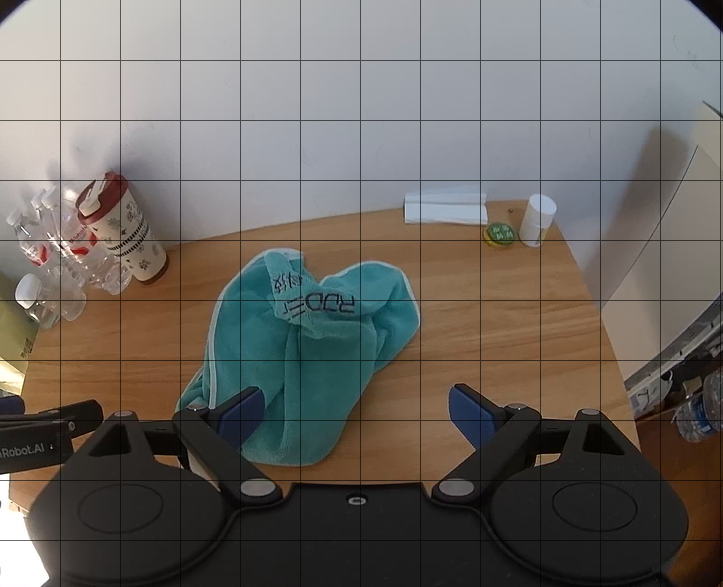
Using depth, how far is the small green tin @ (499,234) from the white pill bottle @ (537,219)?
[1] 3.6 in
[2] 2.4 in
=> 2
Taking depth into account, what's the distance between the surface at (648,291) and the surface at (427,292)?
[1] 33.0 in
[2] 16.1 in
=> 2
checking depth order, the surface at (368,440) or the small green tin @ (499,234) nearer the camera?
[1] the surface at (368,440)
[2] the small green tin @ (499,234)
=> 1
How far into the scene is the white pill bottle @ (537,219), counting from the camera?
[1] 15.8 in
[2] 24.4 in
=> 1
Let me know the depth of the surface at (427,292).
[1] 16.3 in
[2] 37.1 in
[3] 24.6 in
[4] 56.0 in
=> 1
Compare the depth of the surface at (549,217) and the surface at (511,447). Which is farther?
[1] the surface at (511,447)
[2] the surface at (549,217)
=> 2
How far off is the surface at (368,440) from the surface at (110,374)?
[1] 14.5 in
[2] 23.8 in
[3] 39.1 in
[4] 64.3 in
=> 1
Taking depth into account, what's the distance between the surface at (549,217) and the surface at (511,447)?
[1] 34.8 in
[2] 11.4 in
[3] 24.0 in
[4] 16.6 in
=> 4
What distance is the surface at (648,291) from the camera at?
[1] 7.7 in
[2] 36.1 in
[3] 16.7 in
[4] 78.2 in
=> 3
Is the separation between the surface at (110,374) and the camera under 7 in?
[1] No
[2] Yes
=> 1
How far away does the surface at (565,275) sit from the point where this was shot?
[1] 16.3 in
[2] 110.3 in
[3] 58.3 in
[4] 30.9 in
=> 1
